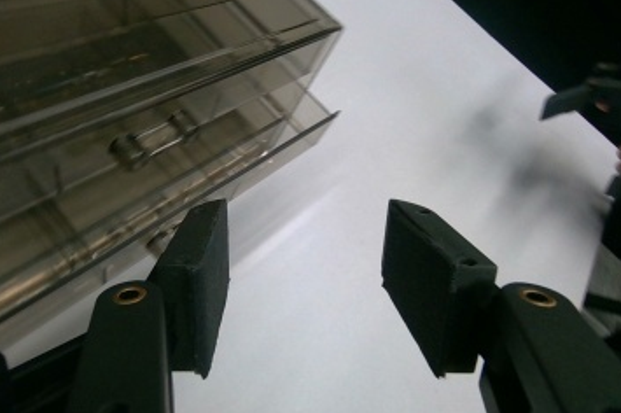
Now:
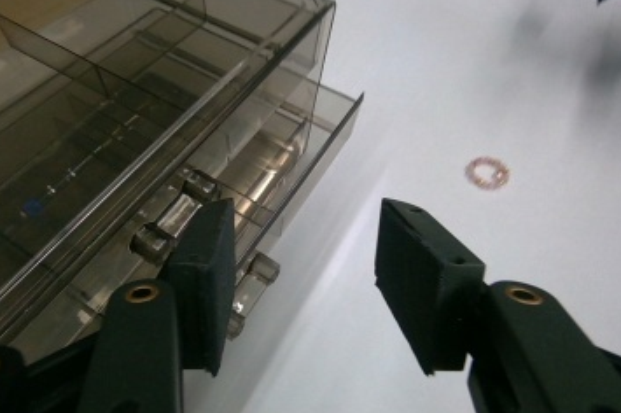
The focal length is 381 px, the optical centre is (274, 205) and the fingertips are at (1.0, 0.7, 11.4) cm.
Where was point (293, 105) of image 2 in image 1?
[276, 100]
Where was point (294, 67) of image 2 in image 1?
[289, 67]
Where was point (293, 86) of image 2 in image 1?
[282, 83]
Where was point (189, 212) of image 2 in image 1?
[168, 139]
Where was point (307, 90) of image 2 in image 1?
[293, 91]
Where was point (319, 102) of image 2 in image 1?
[300, 106]
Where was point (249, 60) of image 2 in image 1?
[251, 44]
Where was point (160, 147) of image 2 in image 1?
[157, 78]
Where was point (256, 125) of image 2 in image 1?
[237, 102]
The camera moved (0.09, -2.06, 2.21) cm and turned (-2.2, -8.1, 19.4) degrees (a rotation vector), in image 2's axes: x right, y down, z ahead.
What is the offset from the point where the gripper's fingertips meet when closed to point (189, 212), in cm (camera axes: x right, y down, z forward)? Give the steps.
In image 1: (168, 139)
Lens distortion: small
With the camera's turn undone = (168, 139) rotated by (2.2, 8.1, -19.4) degrees = (205, 156)
Shift in y = 156 - 212 = -56 px
Pixels from centre = 156 - 205 = -49 px
Depth = (focal length * move down - pixels from centre * move ahead) / shift = (381 * (-2.06) - (-49) * 2.21) / (-56) = (-784.86 - (-108.29)) / (-56) = -676.57 / (-56) = 12.1 cm
Right of the camera = (x - centre x) * depth / focal length = (189 - 274) * 12.1 / 381 = -2.7 cm
Down from the camera = (y - centre y) * depth / focal length = (212 - 205) * 12.1 / 381 = 0.2 cm
From the fingertips = (right, down, depth) - fingertips = (-2.7, 0.2, 12.1) - (1.0, 0.7, 11.4) = (-3.7, -0.5, 0.7) cm
Would closing now pinch that exact spot? maybe
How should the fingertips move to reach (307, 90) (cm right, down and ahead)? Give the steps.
In image 1: (293, 91)
Lens distortion: small
With the camera's turn undone = (293, 91) rotated by (2.2, 8.1, -19.4) degrees = (305, 65)
Shift in y = 65 - 90 = -25 px
Pixels from centre = 65 - 205 = -140 px
Depth = (focal length * move down - pixels from centre * move ahead) / shift = (381 * (-2.06) - (-140) * 2.21) / (-25) = (-784.86 - (-309.4)) / (-25) = -475.46 / (-25) = 19.0 cm
Right of the camera = (x - centre x) * depth / focal length = (307 - 274) * 19.0 / 381 = 1.6 cm
Down from the camera = (y - centre y) * depth / focal length = (90 - 205) * 19.0 / 381 = -5.7 cm
From the fingertips = (right, down, depth) - fingertips = (1.6, -5.7, 19.0) - (1.0, 0.7, 11.4) = (0.6, -6.4, 7.6) cm
Would closing now pinch that exact spot? no
